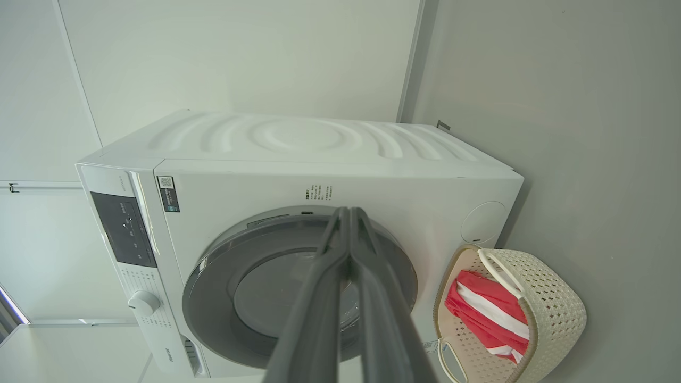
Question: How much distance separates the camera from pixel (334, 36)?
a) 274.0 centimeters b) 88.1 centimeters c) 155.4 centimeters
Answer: b

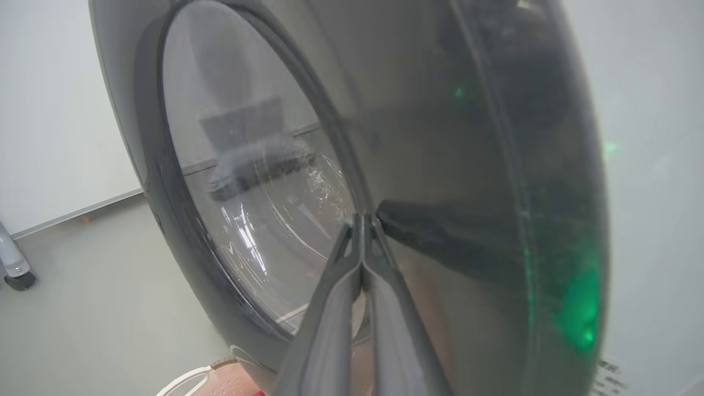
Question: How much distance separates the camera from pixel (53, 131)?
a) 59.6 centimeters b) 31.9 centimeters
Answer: a

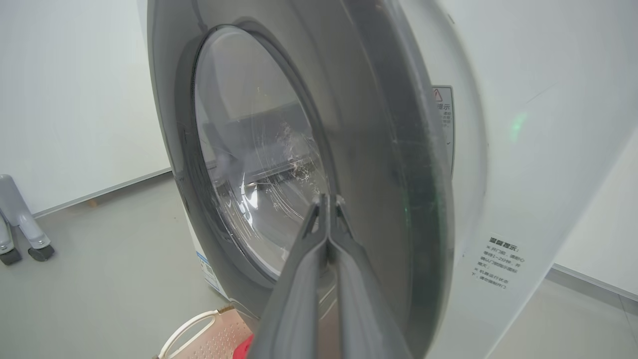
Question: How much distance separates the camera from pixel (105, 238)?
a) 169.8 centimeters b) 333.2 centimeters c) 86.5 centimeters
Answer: c

